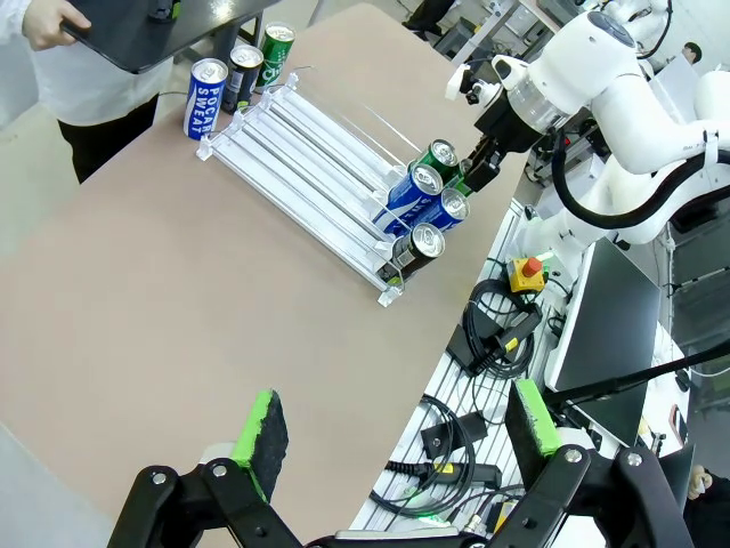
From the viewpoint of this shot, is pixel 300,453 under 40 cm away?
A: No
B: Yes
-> A
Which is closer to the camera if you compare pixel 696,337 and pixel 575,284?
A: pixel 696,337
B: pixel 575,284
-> B
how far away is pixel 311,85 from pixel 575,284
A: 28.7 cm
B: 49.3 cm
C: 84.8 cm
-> C
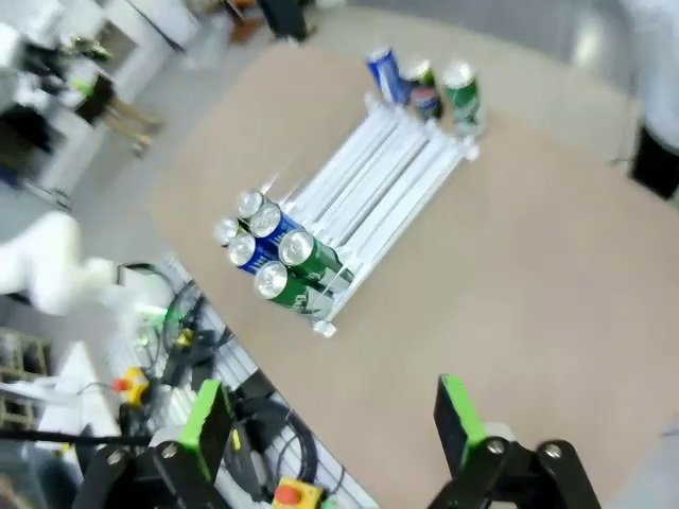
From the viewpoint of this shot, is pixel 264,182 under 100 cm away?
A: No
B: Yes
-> B
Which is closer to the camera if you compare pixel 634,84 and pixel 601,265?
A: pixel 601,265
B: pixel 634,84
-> A
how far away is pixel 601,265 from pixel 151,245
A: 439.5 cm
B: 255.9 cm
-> B
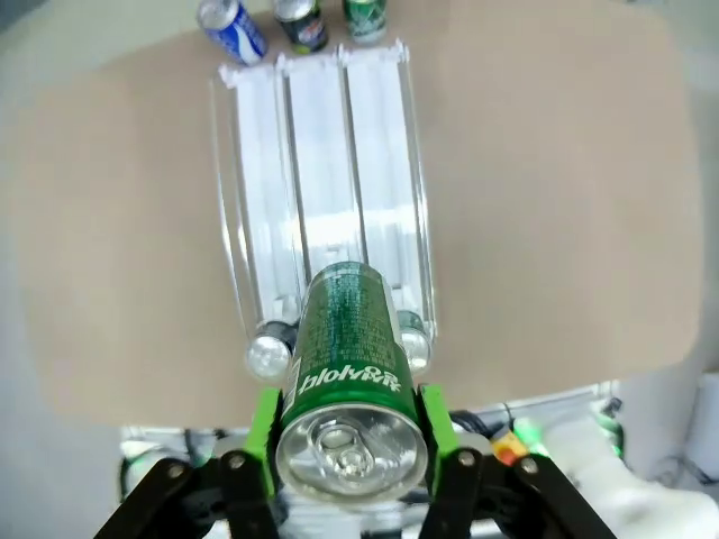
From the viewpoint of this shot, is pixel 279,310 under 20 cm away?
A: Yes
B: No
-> B
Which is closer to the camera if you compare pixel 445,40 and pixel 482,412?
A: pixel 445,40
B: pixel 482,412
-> A
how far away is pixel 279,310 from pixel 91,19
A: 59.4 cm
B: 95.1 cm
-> A
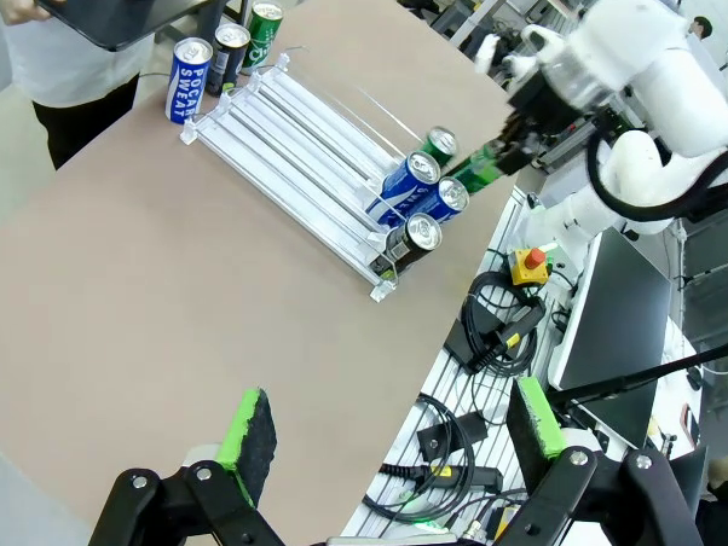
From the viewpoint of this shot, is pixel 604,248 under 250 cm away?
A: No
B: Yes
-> B
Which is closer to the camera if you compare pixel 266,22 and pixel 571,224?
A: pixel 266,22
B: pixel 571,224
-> A
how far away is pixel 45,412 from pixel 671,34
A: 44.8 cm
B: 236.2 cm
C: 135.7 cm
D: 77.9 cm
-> D
